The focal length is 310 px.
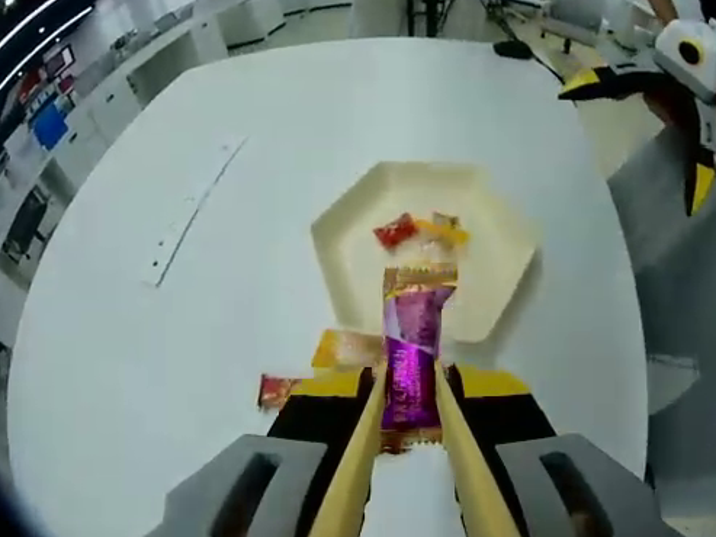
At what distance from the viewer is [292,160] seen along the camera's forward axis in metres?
0.42

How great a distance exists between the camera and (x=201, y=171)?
45.4cm

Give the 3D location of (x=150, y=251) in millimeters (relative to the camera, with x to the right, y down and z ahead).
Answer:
(-315, -15, 385)

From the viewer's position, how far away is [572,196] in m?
0.30

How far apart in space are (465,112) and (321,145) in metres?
0.23

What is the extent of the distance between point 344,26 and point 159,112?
3.20 metres

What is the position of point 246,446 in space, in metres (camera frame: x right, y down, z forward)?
(-0.029, 0.044, 0.063)

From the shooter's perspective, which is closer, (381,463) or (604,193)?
(381,463)

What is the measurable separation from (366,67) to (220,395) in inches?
24.77

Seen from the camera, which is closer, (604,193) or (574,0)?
(604,193)

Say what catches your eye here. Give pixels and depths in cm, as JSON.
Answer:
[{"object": "purple wrapped snack", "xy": [410, 363], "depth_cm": 12.9}, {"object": "white strip", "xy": [190, 211], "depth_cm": 40.9}, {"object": "cream hexagonal plate", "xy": [500, 306], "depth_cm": 23.9}]

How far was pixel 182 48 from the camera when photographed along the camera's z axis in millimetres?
1979

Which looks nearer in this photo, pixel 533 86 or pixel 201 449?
pixel 201 449

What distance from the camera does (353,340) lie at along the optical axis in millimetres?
251

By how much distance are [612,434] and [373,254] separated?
30.0cm

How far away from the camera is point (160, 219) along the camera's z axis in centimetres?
41.6

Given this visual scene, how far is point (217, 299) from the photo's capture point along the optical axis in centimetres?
32.4

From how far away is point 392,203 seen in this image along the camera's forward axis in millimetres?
338
